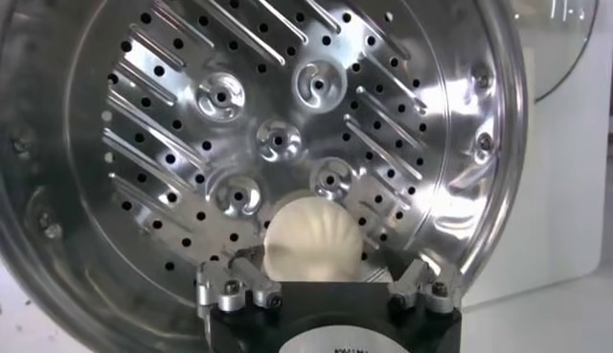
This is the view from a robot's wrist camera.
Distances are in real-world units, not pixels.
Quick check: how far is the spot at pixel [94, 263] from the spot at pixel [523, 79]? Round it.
11in
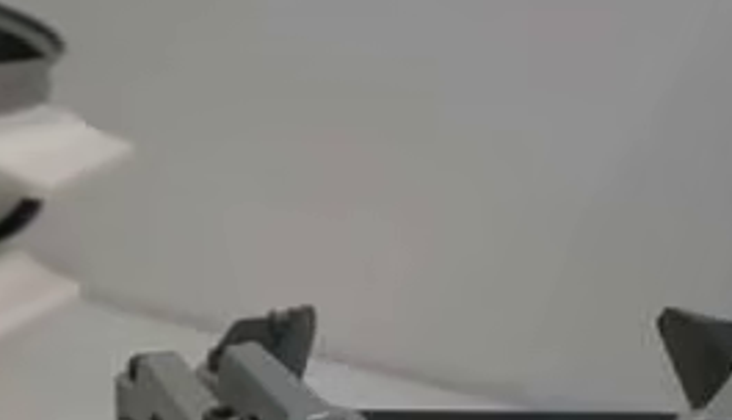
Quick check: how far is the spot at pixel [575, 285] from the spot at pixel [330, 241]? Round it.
7in
